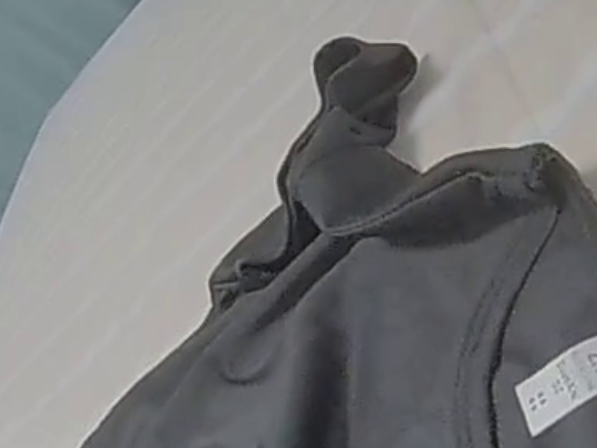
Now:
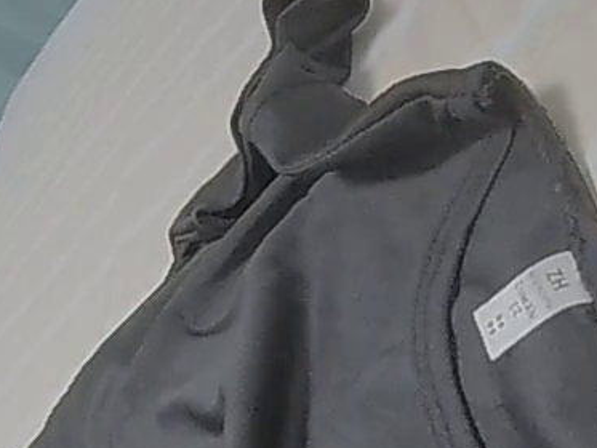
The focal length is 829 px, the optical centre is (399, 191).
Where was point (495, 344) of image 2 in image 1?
[536, 420]
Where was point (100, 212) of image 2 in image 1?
[134, 249]
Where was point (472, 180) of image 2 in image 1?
[516, 254]
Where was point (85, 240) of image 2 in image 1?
[119, 276]
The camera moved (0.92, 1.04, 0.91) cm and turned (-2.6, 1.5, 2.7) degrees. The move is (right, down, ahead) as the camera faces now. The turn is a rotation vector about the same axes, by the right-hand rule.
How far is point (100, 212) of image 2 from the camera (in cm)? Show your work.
Same point in image 1: (134, 249)
Lens distortion: too large to triangulate
Estimated depth: about 60.0 cm
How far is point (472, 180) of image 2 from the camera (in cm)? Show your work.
Same point in image 1: (516, 254)
Lens distortion: small
With the camera's turn undone = (516, 254) rotated by (2.6, -1.5, -2.7) degrees = (496, 211)
Parallax in y = 211 - 180 = 31 px
Pixels from centre = 211 - 191 = 20 px
Depth = (focal length * move down - pixels from centre * move ahead) / parallax = (829 * 1.04 - 20 * 0.91) / 31 = (862.16 - 18.2) / 31 = 843.96 / 31 = 27.2 cm
